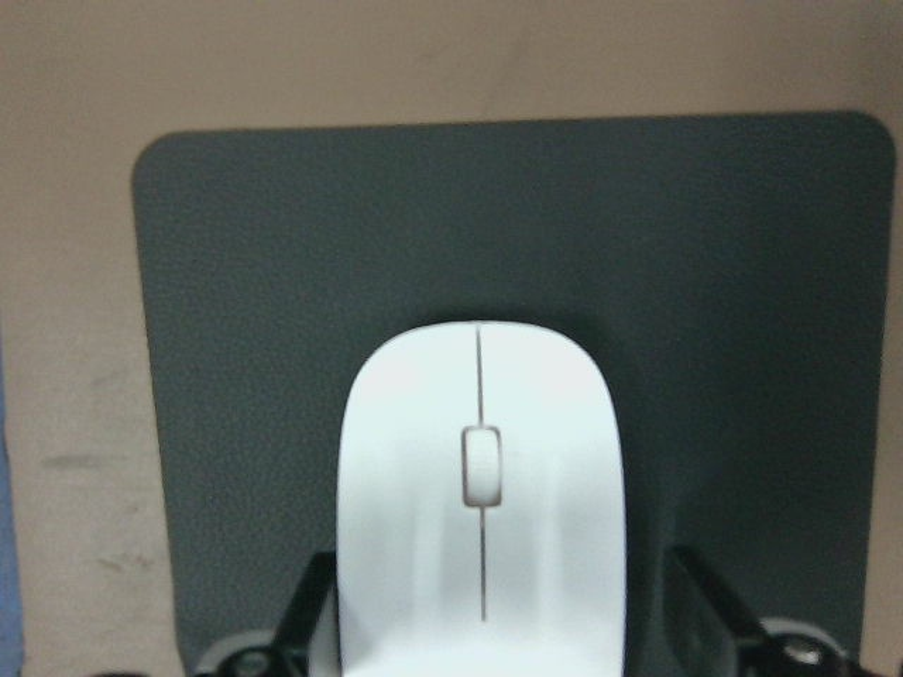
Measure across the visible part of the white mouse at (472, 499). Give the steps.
Actual span ≈ 5.7 cm
Endpoints: (337, 499), (622, 499)
Span in the image = 622 - 337 = 285 px
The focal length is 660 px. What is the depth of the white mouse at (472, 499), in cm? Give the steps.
Depth = focal length × actual span / span in the image = 660 × 5.7 / 285 = 13.2 cm
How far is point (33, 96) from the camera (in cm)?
13.8
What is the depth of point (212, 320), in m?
0.14
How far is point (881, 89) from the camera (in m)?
0.14
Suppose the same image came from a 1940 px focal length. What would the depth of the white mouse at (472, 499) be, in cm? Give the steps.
Depth = focal length × actual span / span in the image = 1940 × 5.7 / 285 = 38.8 cm
